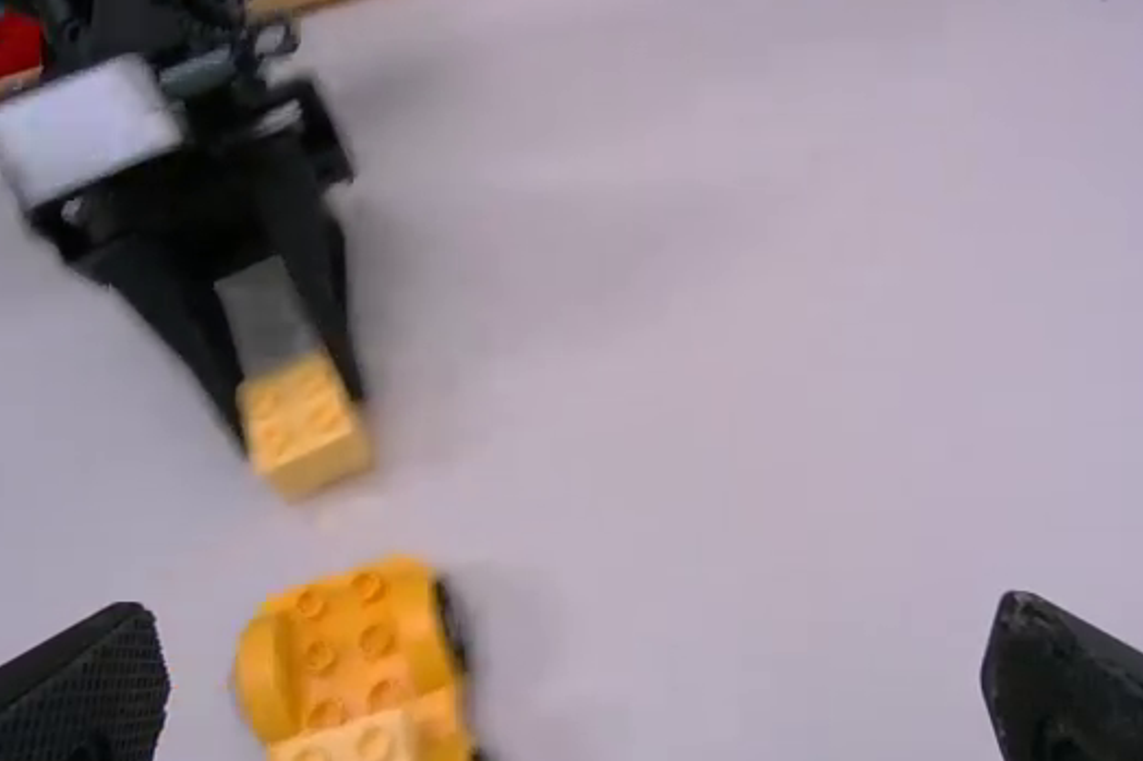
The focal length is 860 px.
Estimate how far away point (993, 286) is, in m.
0.31
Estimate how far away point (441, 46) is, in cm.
42.4
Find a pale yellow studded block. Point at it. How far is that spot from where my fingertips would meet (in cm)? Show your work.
Where the fingertips would meet: pixel (571, 646), depth ≈ 9.5 cm
Pale yellow studded block: pixel (304, 426), depth ≈ 27.2 cm
Forward = object depth − fingertip depth = 27.2 − 9.5 = 17.7 cm
Right of the fingertips ≈ -8.4 cm
Down from the fingertips ≈ -0.5 cm
Straight-line distance = √(forward² + right² + down²) = √(17.7² + (-8.4)² + (-0.5)²) = 19.6 cm
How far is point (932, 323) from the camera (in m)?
0.30
